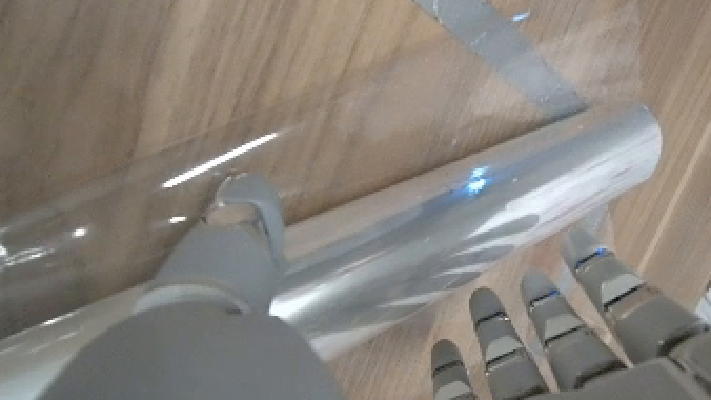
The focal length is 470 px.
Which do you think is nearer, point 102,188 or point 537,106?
point 102,188

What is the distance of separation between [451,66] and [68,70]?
4.87 inches

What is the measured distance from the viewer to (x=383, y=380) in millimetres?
226

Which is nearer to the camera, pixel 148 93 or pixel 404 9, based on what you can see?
pixel 148 93

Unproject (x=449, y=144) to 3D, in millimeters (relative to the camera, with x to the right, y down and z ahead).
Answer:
(42, -22, 206)

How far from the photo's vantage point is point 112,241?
6.14 inches

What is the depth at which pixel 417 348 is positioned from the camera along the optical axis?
231 mm

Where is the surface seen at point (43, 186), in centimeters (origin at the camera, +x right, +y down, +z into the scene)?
(-7.9, -0.2, 14.5)

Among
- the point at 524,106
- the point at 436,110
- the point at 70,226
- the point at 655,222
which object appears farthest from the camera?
the point at 655,222

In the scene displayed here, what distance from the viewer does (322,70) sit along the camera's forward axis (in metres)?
0.171

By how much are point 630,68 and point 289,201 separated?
0.206 m

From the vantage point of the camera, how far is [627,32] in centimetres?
24.3

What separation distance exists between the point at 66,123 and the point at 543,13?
182 mm

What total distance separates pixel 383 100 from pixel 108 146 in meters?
0.088

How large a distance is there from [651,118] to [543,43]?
0.062 m

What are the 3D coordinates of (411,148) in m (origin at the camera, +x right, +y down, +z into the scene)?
(0.024, -0.019, 0.197)

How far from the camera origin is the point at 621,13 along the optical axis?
0.236 metres

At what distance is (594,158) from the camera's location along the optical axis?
19.6 centimetres

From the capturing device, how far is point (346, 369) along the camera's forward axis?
8.30 inches

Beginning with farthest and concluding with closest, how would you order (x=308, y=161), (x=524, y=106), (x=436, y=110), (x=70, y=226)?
(x=524, y=106)
(x=436, y=110)
(x=308, y=161)
(x=70, y=226)

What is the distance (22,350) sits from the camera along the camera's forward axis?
5.38 inches

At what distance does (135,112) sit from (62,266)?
4.5 centimetres

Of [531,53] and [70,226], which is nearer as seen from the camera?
[70,226]
